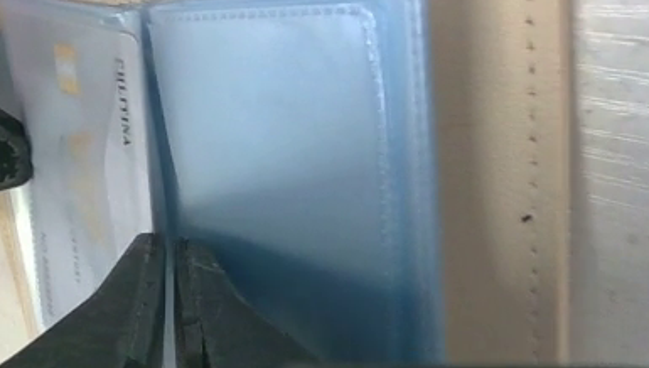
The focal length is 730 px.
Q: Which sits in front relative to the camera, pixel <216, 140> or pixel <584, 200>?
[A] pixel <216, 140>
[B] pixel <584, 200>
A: B
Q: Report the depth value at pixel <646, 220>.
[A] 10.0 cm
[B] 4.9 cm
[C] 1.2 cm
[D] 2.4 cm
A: A
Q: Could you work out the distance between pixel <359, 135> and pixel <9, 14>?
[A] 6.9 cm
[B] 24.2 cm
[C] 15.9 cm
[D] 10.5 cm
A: D
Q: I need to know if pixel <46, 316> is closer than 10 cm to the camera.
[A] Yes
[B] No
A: B
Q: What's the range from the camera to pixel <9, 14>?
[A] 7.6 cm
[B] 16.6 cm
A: B
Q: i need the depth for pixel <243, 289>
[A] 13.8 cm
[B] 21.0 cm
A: A
